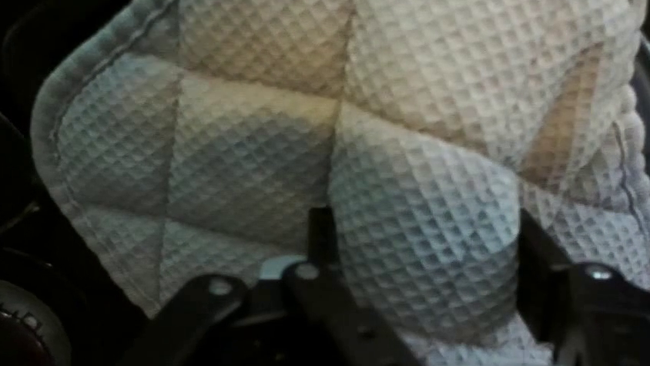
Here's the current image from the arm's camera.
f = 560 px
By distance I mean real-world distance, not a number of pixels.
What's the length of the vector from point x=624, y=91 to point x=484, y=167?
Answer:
around 50 millimeters
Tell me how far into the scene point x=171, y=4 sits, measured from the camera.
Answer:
around 157 millimeters
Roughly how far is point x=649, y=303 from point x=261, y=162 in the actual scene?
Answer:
around 99 millimeters
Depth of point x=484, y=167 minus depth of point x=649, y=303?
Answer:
around 24 millimeters
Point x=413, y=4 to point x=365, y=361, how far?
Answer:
around 95 millimeters
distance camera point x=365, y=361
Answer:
around 89 millimeters
